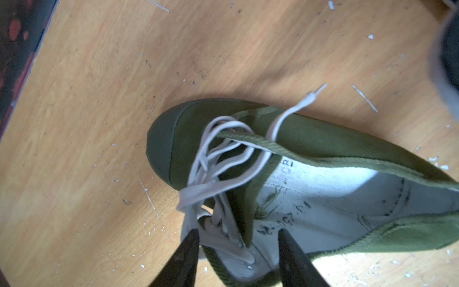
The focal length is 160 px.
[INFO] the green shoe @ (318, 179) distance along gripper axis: 0.054 m.
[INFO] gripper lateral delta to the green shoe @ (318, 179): Right: 0.076 m.
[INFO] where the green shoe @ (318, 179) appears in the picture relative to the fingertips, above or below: Above.
